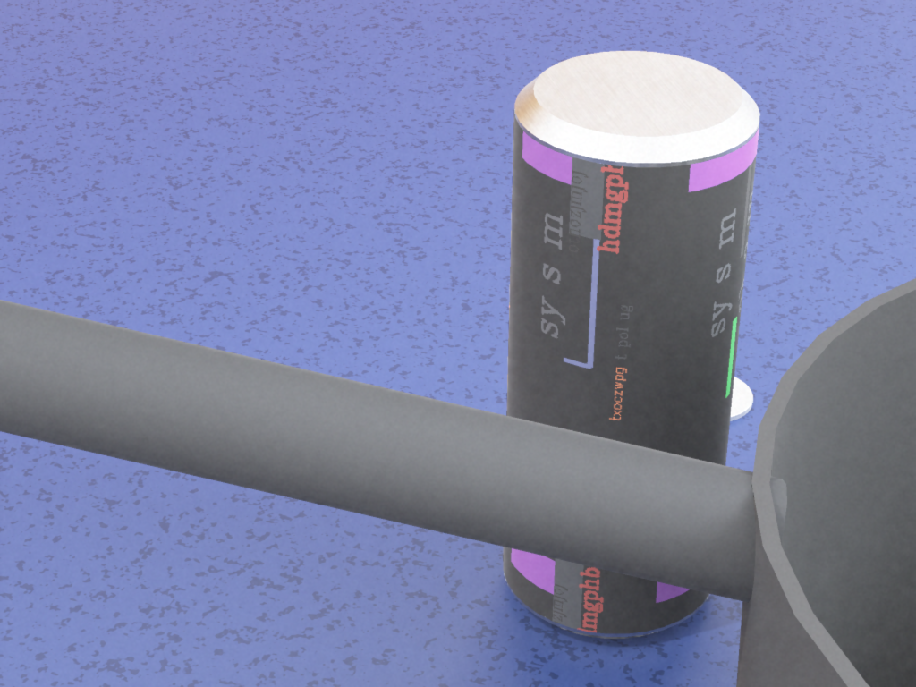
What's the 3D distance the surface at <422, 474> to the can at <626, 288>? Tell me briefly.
They're about 10.5 cm apart.

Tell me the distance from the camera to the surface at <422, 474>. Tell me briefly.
It's 31.6 cm away.

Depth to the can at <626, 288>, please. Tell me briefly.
Somewhere near 40.7 cm.

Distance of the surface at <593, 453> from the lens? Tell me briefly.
32.1 cm or so.

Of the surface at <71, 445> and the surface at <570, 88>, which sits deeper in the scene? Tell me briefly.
That would be the surface at <570, 88>.

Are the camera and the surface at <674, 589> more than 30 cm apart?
Yes

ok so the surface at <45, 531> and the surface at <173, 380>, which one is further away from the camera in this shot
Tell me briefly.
It's the surface at <45, 531>.

